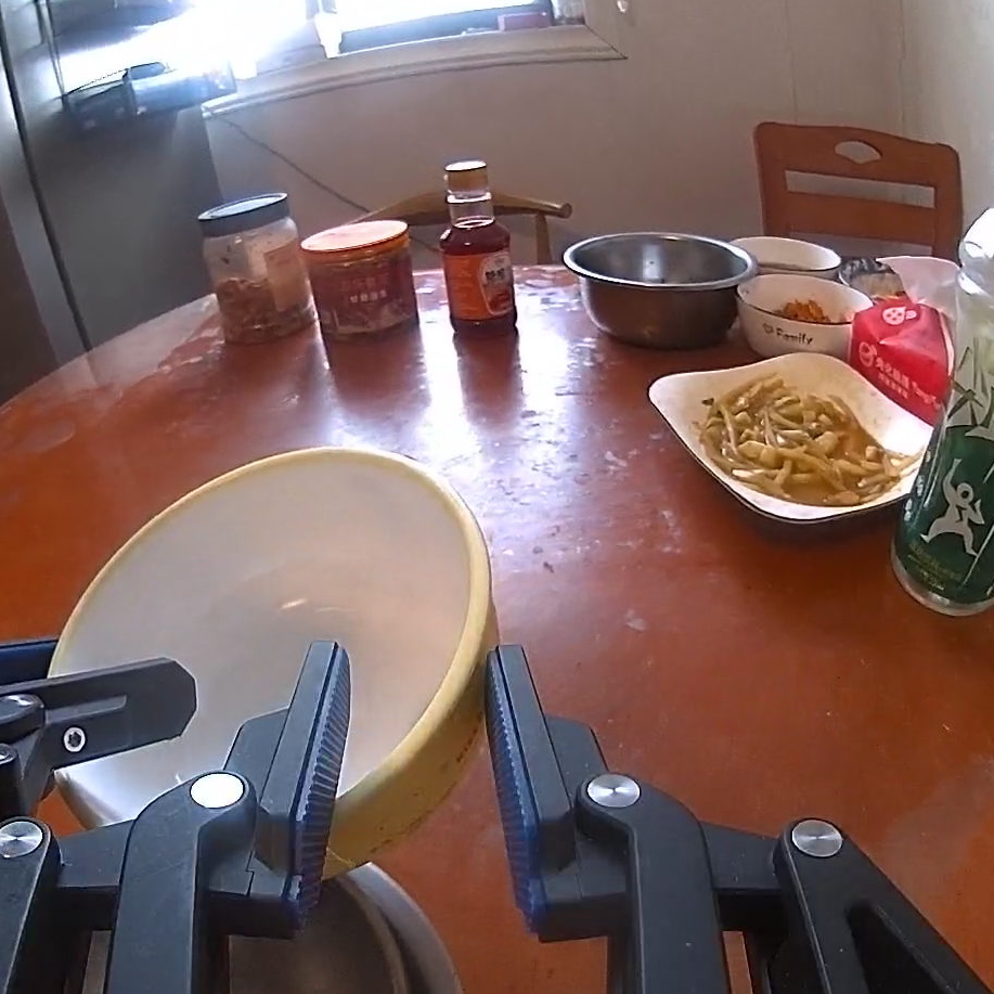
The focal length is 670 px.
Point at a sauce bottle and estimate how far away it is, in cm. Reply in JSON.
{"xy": [474, 248], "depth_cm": 53.4}
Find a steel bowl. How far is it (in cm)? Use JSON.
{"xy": [648, 287], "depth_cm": 47.4}
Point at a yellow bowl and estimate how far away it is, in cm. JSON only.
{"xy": [359, 547], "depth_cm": 17.6}
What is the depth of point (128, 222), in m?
1.104
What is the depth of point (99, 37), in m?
0.923
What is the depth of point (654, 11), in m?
1.007
